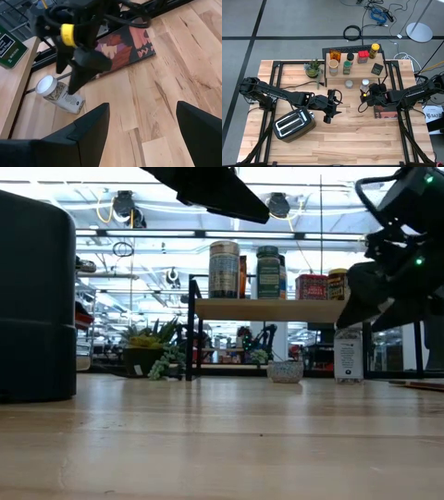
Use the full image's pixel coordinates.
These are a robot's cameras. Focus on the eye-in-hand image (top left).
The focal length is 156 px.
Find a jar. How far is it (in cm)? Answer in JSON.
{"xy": [61, 93], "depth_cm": 32.6}
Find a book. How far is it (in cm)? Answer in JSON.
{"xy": [120, 46], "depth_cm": 44.2}
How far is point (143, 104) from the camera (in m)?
0.325
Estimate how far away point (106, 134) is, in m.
0.095
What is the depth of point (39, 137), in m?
0.382
